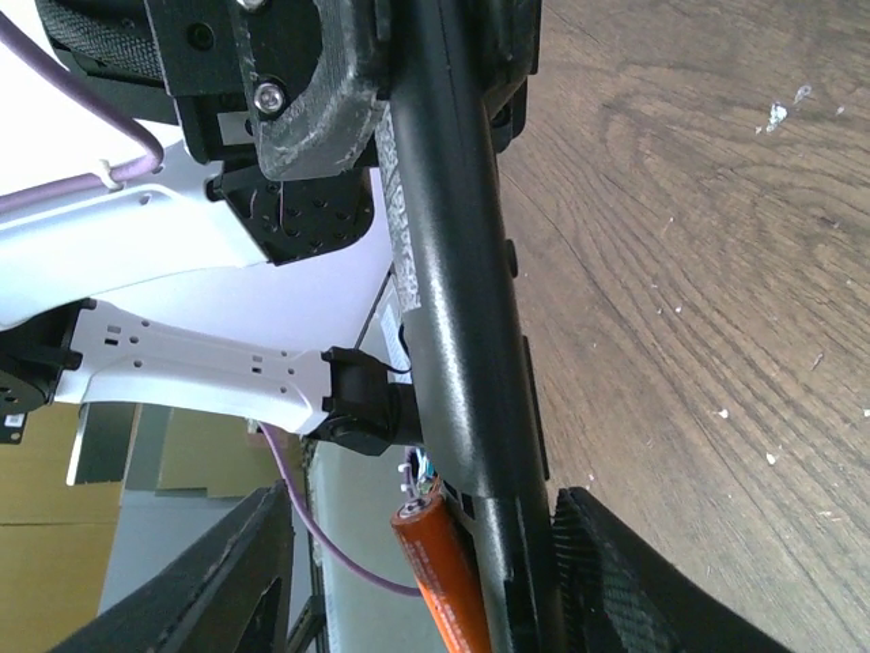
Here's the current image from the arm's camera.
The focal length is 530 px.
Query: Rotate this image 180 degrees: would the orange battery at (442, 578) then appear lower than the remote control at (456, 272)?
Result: No.
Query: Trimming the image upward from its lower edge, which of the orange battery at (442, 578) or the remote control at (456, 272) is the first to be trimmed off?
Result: The orange battery.
